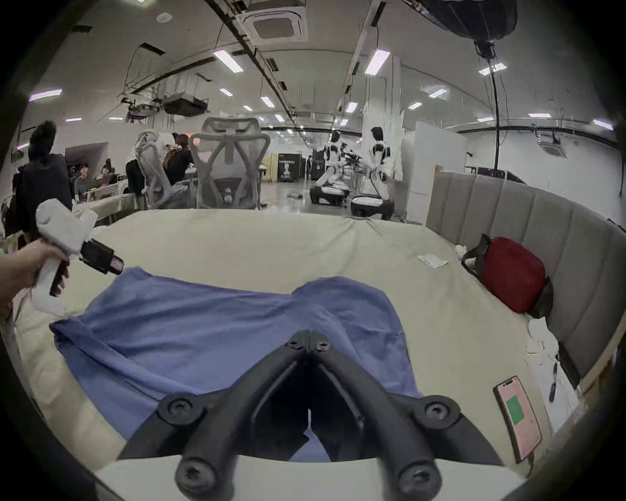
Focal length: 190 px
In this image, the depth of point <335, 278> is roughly 0.35m.
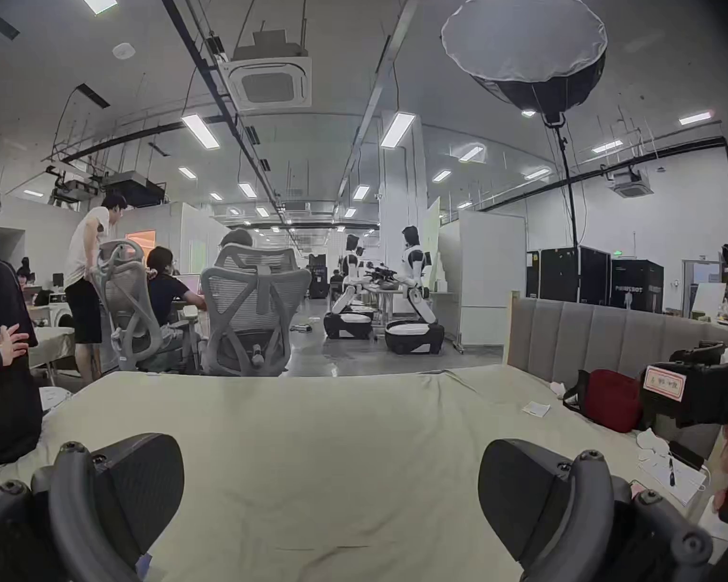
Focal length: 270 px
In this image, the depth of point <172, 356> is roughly 1.34m.
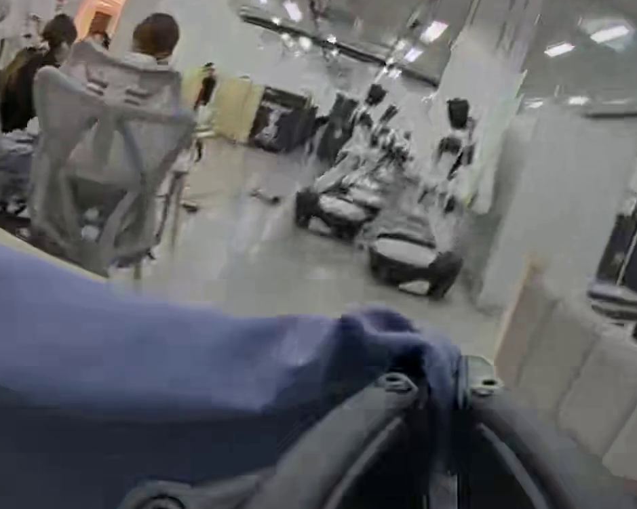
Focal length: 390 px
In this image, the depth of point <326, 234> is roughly 3.72m.
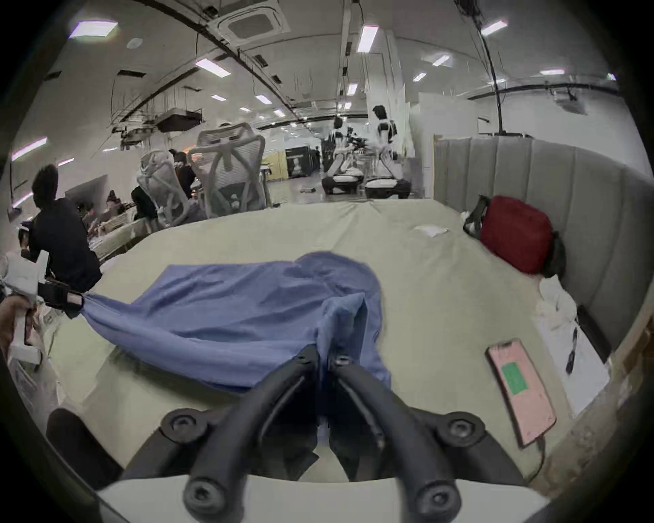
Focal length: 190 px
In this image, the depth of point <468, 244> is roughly 0.47m.
